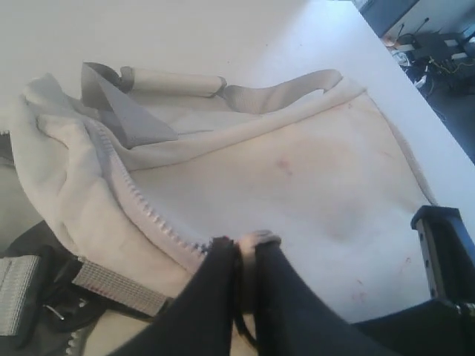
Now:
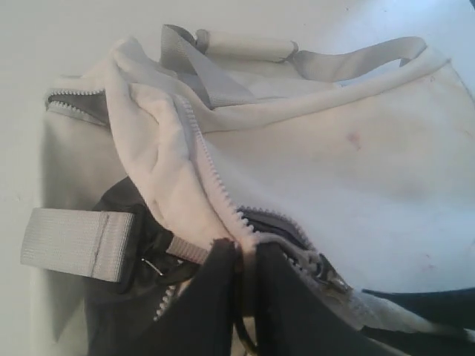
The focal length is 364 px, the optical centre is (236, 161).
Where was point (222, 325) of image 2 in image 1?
on the gripper
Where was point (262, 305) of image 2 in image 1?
on the gripper
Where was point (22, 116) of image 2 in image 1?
out of view
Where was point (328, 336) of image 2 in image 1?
on the gripper
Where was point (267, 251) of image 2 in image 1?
on the gripper
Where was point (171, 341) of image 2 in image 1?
on the gripper
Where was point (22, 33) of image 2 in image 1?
out of view
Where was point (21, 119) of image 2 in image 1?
out of view
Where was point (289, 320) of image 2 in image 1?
on the gripper
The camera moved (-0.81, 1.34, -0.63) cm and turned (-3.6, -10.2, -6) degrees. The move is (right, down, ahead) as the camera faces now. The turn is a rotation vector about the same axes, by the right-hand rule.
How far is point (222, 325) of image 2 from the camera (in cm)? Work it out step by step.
Same point in image 1: it moves with the camera, so can't triangulate
Depth by eye ≈ 6.9 cm
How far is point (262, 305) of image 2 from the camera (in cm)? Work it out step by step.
Same point in image 1: it moves with the camera, so can't triangulate
Depth by eye ≈ 7.7 cm
